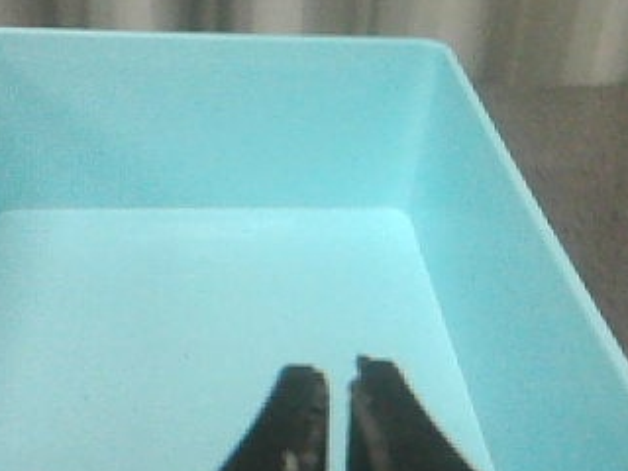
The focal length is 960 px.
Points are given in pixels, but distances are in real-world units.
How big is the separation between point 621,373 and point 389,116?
24.7 cm

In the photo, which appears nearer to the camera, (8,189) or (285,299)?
(285,299)

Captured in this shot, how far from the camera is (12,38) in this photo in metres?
0.455

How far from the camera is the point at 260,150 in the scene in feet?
1.616

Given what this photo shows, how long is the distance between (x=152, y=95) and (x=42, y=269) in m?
0.098

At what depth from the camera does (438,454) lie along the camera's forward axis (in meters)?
0.088

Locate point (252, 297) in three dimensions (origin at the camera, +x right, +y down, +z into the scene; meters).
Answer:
(-0.029, 0.029, 0.449)

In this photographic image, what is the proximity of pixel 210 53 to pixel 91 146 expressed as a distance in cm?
7.8

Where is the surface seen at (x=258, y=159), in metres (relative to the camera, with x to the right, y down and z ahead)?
(-0.029, -0.039, 0.495)

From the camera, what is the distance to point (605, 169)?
1.953 feet

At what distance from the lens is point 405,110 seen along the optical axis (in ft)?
1.602

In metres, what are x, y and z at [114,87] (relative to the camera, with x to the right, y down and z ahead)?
(-0.096, -0.072, 0.470)

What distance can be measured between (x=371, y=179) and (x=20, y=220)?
18.0cm

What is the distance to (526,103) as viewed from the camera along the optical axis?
67.1 centimetres

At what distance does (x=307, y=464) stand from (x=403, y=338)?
1.137ft

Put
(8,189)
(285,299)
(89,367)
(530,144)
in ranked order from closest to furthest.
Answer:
(89,367) < (285,299) < (8,189) < (530,144)

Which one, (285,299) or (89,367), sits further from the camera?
(285,299)

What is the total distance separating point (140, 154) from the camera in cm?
48.9

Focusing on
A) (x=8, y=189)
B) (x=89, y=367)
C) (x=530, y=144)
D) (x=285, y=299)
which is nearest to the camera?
(x=89, y=367)

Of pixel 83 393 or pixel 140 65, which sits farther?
pixel 140 65

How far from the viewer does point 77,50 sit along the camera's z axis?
0.459 m

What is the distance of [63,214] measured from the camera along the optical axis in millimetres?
497

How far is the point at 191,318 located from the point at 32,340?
0.220 feet
